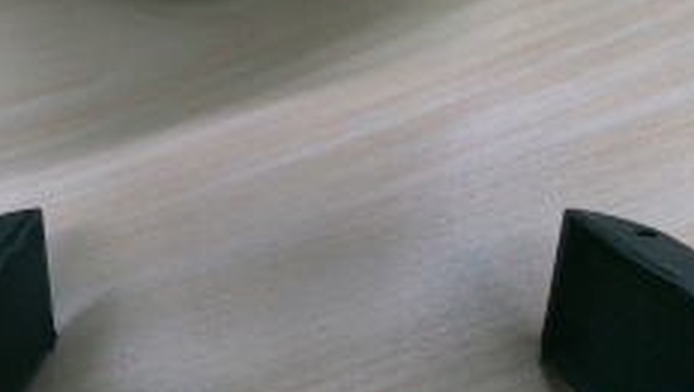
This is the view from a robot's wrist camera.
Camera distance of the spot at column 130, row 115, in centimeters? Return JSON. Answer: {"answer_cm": 11.9}
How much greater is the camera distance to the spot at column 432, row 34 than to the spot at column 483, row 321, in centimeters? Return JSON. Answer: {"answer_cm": 3.0}
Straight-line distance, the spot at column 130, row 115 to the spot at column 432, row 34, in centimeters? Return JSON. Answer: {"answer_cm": 6.4}
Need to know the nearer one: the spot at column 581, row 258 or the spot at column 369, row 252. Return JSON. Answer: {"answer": "spot at column 581, row 258"}
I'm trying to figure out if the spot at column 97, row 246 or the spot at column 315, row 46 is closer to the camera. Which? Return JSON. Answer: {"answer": "spot at column 97, row 246"}
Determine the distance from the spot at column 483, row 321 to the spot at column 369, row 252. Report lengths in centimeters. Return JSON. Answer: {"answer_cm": 2.1}
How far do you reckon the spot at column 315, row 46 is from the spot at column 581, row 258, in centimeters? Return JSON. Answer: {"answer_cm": 6.9}
